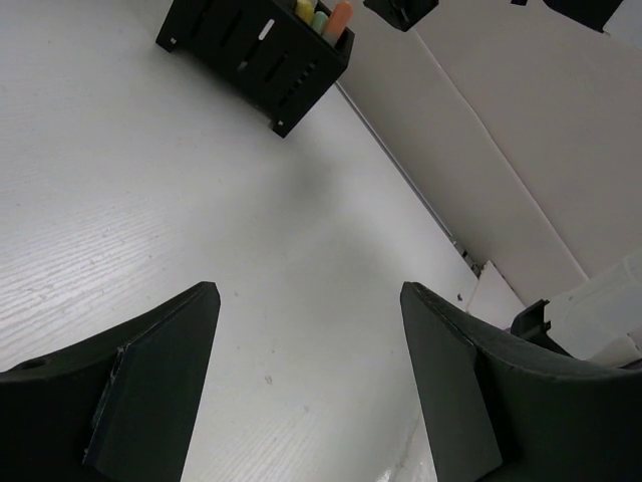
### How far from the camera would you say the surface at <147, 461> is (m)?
The camera sees the surface at <147, 461> at a depth of 0.092 meters.

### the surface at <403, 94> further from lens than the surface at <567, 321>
yes

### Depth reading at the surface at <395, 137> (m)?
Looking through the camera, the surface at <395, 137> is about 0.761 meters away.

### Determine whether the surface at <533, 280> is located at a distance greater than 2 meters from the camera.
no

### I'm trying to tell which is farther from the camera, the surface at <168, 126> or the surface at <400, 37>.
Of the surface at <168, 126> and the surface at <400, 37>, the one farther from the camera is the surface at <400, 37>.

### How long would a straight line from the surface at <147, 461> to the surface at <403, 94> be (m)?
As the crow flies, the surface at <147, 461> to the surface at <403, 94> is 0.734 meters.

